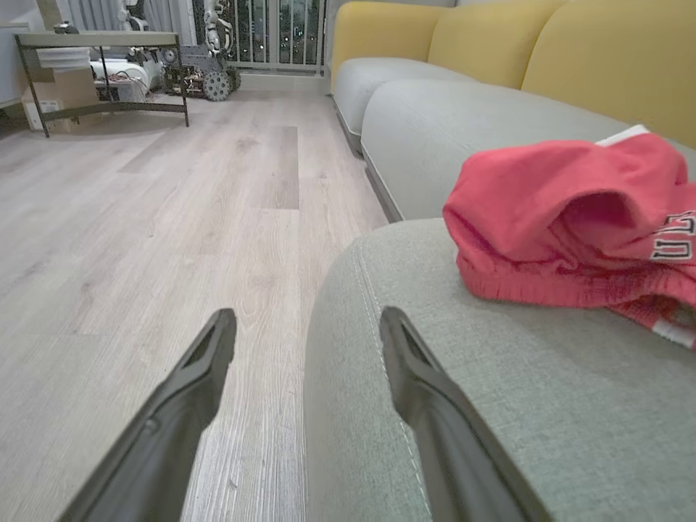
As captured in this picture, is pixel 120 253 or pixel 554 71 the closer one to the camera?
pixel 120 253

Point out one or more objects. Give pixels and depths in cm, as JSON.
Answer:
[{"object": "red jersey", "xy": [566, 218], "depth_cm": 22.7}]

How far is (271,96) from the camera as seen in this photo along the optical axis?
3.12 m

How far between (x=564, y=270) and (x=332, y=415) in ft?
0.61

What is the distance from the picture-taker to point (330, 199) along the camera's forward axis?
1.33 metres

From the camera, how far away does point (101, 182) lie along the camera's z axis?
1.29 m

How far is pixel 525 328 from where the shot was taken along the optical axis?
9.68 inches

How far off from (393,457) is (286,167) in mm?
1515

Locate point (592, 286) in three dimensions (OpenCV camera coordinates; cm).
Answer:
(15.5, 1.7, 25.0)

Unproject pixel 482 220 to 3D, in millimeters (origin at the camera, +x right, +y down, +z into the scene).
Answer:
(84, -26, 242)

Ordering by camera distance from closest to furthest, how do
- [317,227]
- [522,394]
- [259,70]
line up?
[522,394] < [317,227] < [259,70]

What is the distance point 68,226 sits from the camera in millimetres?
995

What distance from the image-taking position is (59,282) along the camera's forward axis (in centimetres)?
78.1

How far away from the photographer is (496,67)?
1.71 meters

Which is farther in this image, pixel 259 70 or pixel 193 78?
pixel 259 70

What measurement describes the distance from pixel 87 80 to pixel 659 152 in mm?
2516

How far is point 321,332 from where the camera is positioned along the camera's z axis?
0.35 m

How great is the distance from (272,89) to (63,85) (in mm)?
2049
